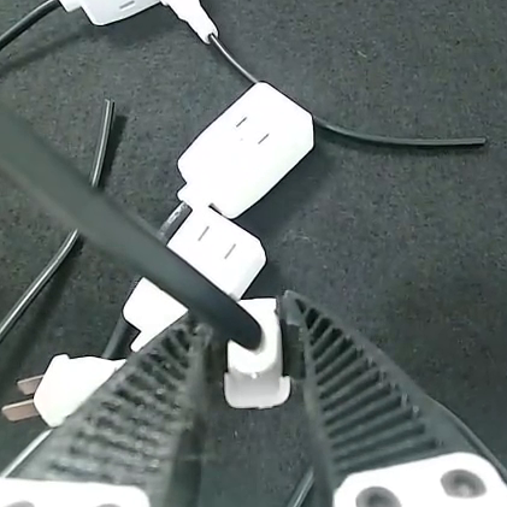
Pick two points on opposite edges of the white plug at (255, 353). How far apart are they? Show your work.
Physical size ≈ 1.2 cm
Edge pixels: (227, 353), (282, 353)
Size in pixels = 282 - 227 = 55 px
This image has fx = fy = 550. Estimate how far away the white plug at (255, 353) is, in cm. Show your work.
Depth = focal length * physical size / size in pixels = 550 * 1.2 / 55 = 12.0 cm
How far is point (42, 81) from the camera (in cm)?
24.7
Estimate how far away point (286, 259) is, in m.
0.207
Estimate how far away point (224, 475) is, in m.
0.184
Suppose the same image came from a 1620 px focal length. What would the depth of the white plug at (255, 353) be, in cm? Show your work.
Depth = focal length * physical size / size in pixels = 1620 * 1.2 / 55 = 35.3 cm
